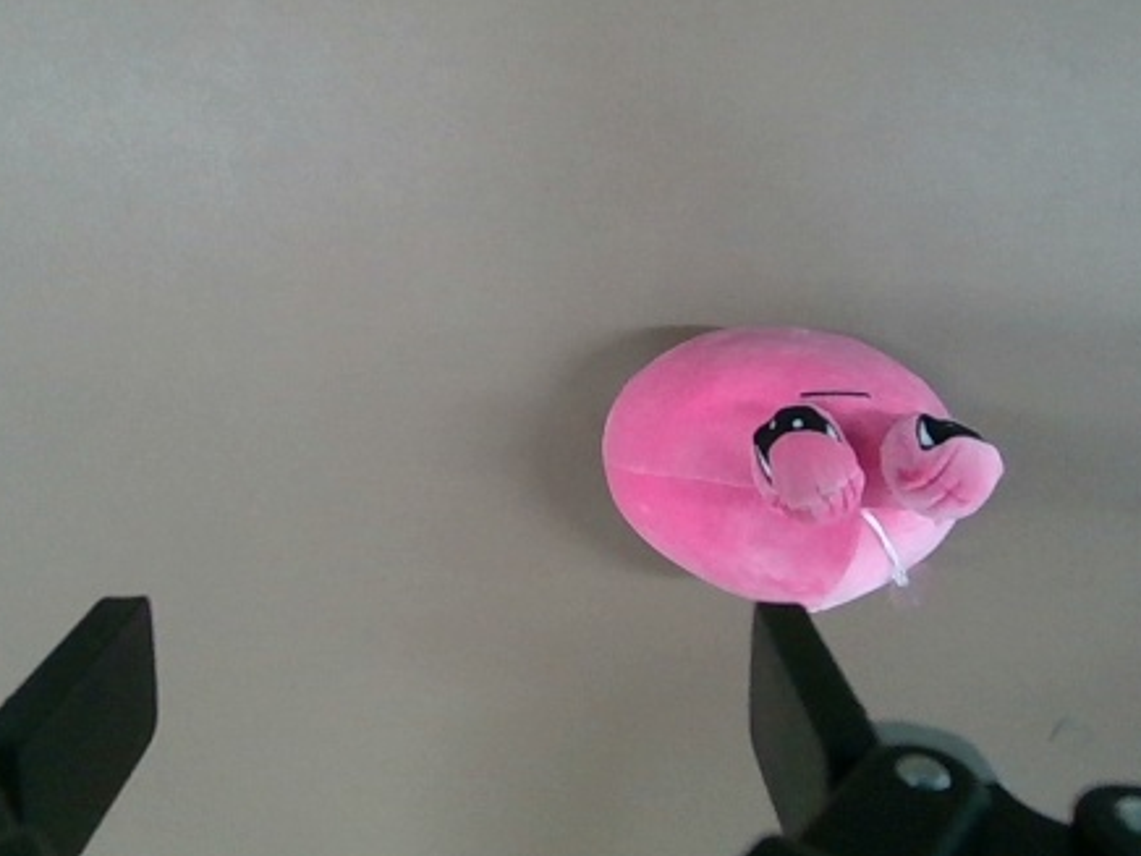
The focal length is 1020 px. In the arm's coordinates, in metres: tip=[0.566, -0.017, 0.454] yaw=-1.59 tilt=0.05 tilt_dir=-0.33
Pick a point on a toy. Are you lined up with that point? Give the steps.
Toy: pixel (789, 464)
Spot straight below the gripper: (489, 349)
Gap right in the image ≈ 0.133 m
Gap up in the image ≈ -0.033 m
Image right, in the arm's axes = (cos(yaw), sin(yaw)) = (cos(-1.59), sin(-1.59)) = (-0.019, -1.000)
Image up, in the arm's axes = (-sin(yaw), cos(yaw)) = (1.000, -0.019)
Move = gap right × image right + gap up × image up = 0.133 × (-0.019, -1.000) + (-0.033) × (1.000, -0.019) = (-0.036, -0.132) m
Target = tip + move = (0.566, -0.017) + (-0.036, -0.132) = (0.530, -0.149) m
Length of the move = √((-0.036)² + (-0.132)²) = 0.137 m
Lined up (within 0.02 m)? 0.137 ≥ 0.02, so no
